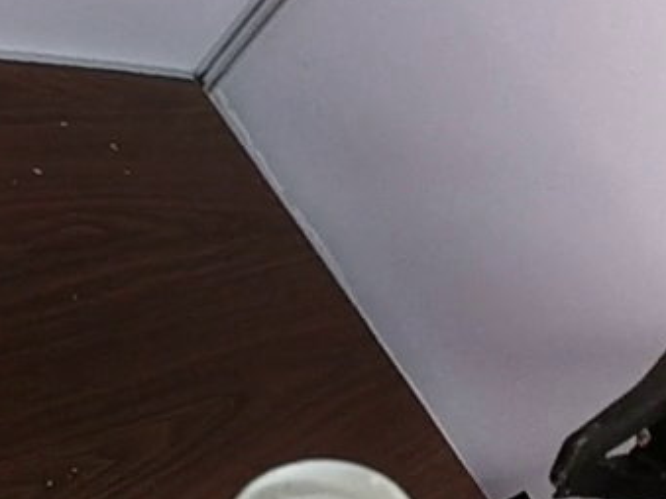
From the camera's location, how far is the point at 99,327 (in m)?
0.49

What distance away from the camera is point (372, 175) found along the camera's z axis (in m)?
0.82

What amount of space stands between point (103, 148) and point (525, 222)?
0.46 m

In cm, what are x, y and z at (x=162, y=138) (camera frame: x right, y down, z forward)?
(-19.2, -12.6, 72.3)

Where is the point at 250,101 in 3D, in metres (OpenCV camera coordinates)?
(-0.114, -0.207, 0.903)

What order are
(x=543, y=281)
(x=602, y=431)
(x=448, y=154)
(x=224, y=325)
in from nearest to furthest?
1. (x=602, y=431)
2. (x=224, y=325)
3. (x=543, y=281)
4. (x=448, y=154)

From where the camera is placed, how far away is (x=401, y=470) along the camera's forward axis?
0.64m

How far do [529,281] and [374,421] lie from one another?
0.779 ft

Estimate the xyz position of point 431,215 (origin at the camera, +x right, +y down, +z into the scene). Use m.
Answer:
(0.117, -0.041, 0.781)

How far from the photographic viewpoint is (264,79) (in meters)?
0.89

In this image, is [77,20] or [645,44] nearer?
[645,44]

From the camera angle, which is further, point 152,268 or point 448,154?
point 448,154

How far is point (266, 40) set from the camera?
87.9 centimetres

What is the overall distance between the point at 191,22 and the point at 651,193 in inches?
23.39

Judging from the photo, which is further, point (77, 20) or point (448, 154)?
point (448, 154)

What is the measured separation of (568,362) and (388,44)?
1.427 ft

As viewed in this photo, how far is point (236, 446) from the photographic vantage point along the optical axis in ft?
1.68

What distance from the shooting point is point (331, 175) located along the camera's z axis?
0.85m

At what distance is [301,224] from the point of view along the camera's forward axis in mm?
830

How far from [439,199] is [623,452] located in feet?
2.04

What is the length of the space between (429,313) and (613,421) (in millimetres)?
644

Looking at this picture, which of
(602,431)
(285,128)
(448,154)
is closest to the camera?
(602,431)

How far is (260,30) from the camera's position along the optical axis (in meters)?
0.87
